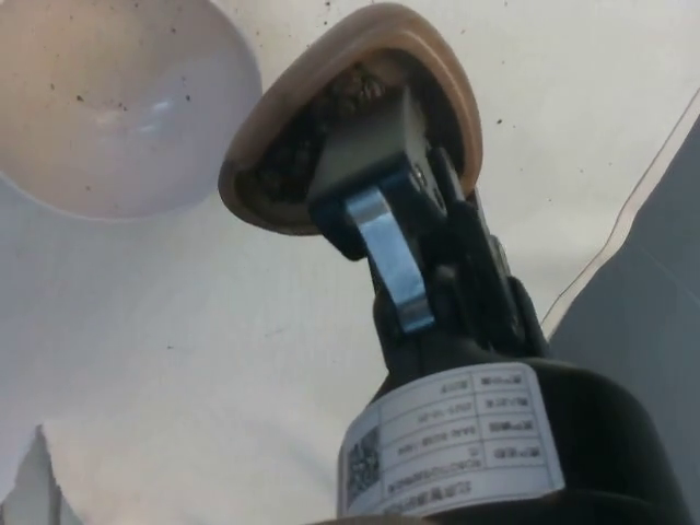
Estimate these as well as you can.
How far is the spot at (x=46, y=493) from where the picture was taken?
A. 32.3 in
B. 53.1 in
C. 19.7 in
C
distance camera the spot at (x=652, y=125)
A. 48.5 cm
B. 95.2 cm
A
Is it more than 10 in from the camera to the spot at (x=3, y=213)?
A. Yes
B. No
A
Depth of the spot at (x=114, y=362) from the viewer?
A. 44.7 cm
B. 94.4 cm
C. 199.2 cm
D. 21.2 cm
A
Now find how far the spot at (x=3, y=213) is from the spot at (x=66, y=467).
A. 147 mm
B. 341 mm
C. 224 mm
C
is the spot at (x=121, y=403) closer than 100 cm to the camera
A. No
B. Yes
B
